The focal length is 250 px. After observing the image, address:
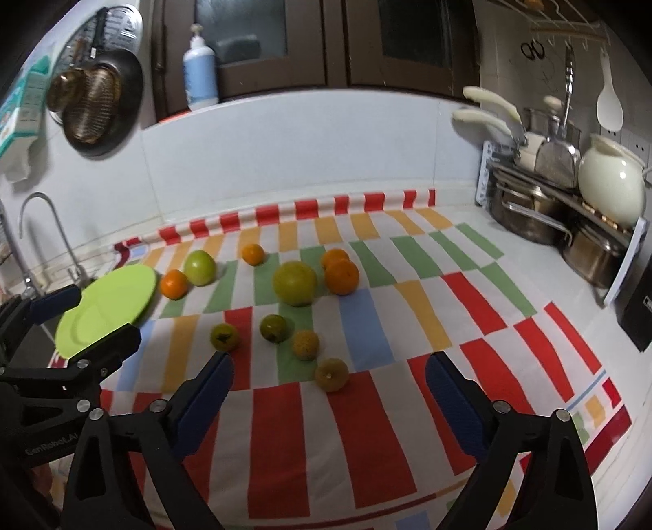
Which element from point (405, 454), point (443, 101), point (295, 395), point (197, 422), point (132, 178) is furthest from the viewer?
point (443, 101)

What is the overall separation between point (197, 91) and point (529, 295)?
62.2 cm

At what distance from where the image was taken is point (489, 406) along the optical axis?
2.50 inches

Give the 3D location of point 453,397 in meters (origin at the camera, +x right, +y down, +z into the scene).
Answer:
(0.046, 0.044, 0.079)

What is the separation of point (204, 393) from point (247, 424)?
0.412 ft

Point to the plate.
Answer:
[110, 305]

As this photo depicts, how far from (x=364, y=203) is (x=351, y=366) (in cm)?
34.9

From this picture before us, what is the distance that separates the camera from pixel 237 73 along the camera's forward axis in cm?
34.5

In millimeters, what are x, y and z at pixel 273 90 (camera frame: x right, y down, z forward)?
(-112, -377, 385)

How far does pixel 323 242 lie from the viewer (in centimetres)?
39.9

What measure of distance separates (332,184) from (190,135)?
0.295 metres

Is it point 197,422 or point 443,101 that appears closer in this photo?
point 197,422

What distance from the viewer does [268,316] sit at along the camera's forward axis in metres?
0.243

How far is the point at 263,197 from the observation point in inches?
17.92

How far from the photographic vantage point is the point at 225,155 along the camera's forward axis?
390 millimetres

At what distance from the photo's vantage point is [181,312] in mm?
283

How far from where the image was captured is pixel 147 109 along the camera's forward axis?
31.0cm

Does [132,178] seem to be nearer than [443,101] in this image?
Yes
